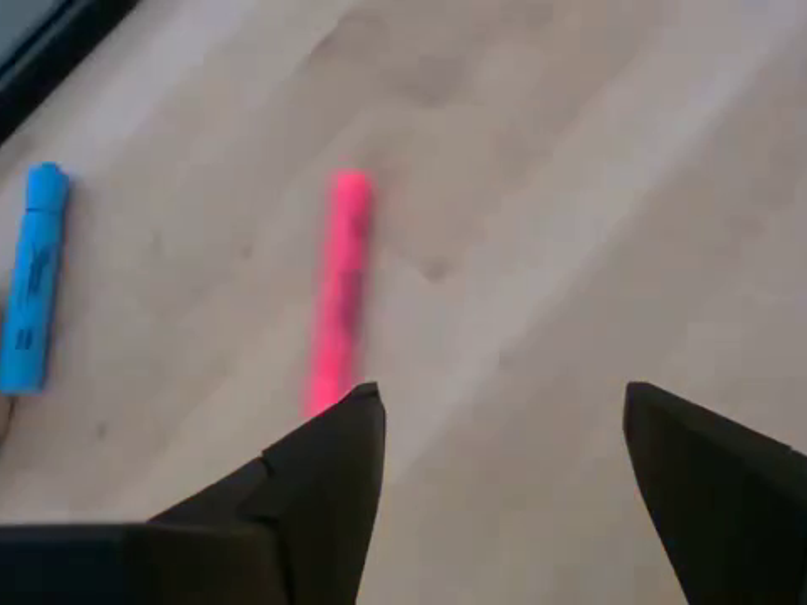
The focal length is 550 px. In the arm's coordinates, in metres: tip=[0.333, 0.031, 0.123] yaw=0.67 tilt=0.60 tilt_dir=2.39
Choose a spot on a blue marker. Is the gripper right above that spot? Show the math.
Blue marker: pixel (31, 276)
Spot straight below the gripper: (506, 424)
Offset right in the image ≈ -0.242 m
Offset up in the image ≈ 0.074 m
Image right, in the arm's axes = (cos(yaw), sin(yaw)) = (cos(0.67), sin(0.67)) = (0.784, 0.621)
Image up, in the arm's axes = (-sin(yaw), cos(yaw)) = (-0.621, 0.784)
Move = offset right × image right + offset up × image up = -0.242 × (0.784, 0.621) + 0.074 × (-0.621, 0.784) = (-0.236, -0.092) m
Goal = tip + move = (0.333, 0.031) + (-0.236, -0.092) = (0.097, -0.061) m
Length of the move = √((-0.236)² + (-0.092)²) = 0.253 m
Lined up (within 0.02 m)? 0.253 ≥ 0.02, so no
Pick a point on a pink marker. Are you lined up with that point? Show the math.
Pink marker: pixel (335, 294)
Spot straight below the gripper: (506, 424)
Offset right in the image ≈ -0.081 m
Offset up in the image ≈ 0.062 m
Image right, in the arm's axes = (cos(yaw), sin(yaw)) = (cos(0.67), sin(0.67)) = (0.784, 0.621)
Image up, in the arm's axes = (-sin(yaw), cos(yaw)) = (-0.621, 0.784)
Move = offset right × image right + offset up × image up = -0.081 × (0.784, 0.621) + 0.062 × (-0.621, 0.784) = (-0.102, -0.002) m
Goal = tip + move = (0.333, 0.031) + (-0.102, -0.002) = (0.231, 0.029) m
Length of the move = √((-0.102)² + (-0.002)²) = 0.102 m
Lined up (within 0.02 m)? 0.102 ≥ 0.02, so no
